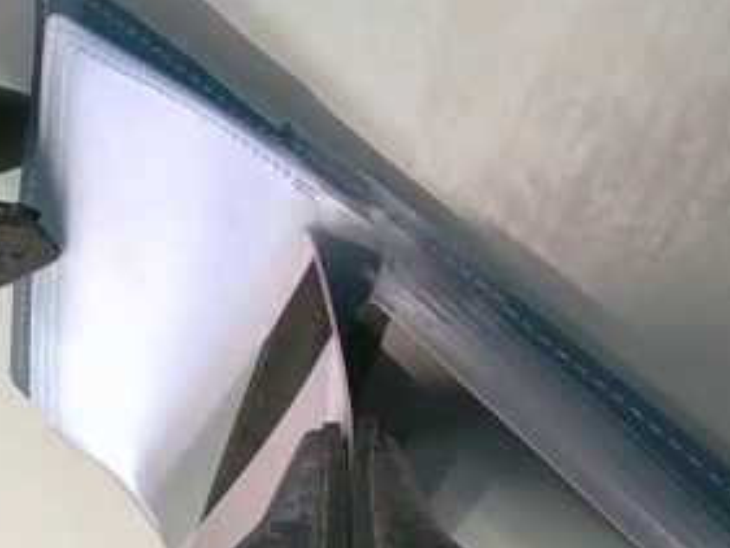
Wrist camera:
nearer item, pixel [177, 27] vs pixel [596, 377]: pixel [596, 377]
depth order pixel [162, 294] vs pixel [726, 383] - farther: pixel [162, 294]
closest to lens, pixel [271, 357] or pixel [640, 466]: pixel [640, 466]
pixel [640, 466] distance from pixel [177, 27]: 10 cm
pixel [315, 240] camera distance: 17 cm
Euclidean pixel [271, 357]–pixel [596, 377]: 6 cm
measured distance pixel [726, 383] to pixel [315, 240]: 6 cm
